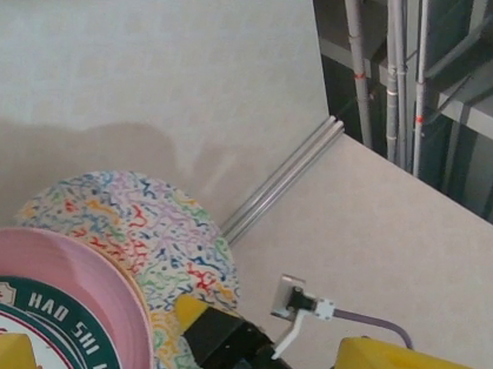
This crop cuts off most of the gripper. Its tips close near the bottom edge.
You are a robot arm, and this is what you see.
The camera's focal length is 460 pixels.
The distance from the camera to the pink plate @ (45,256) is 35.5 centimetres.
Seen from the wrist camera, the pink plate is offset from the fingertips by 10.9 centimetres left.
